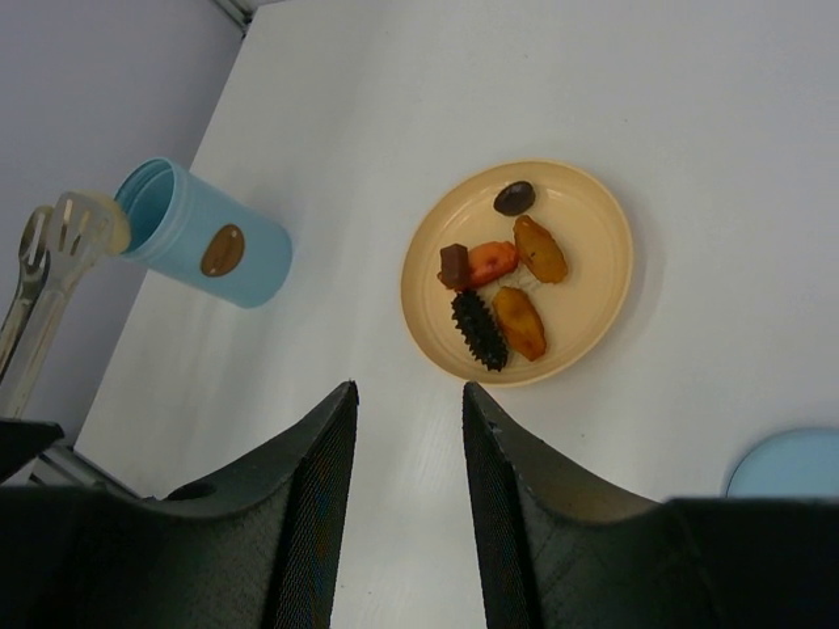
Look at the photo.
Operator: Tell me the width of the orange plate in the real world.
Options: 19.5 cm | 35.5 cm
Robot: 19.5 cm
Operator: What's the camera depth reading for the food @ [519, 321]?
Options: 87.9 cm | 40.5 cm
Robot: 40.5 cm
Operator: Measure the food @ [519, 321] to the orange plate @ [574, 206], straight line.
Options: 5.7 cm | 21.6 cm | 42.1 cm | 11.1 cm
Robot: 11.1 cm
Operator: What's the overall length of the food @ [519, 321]?
Options: 13.5 cm | 58.3 cm | 6.5 cm | 28.1 cm
Robot: 6.5 cm
Operator: Determine whether the food @ [519, 321] is wider than 4 cm.
Options: Yes | No
Robot: No
Operator: Estimate the camera's range to the orange plate.
Options: 42.7 cm | 30.2 cm
Robot: 42.7 cm
